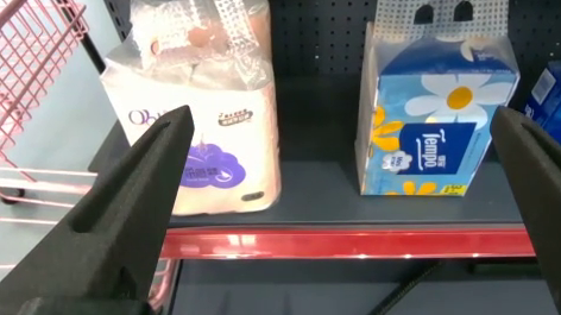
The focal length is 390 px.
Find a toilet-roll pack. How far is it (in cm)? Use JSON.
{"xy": [194, 57], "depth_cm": 37.6}
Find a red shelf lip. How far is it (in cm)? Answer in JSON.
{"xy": [214, 241], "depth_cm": 47.2}
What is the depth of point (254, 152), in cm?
41.6
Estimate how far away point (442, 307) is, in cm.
77.7
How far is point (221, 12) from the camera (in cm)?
35.8
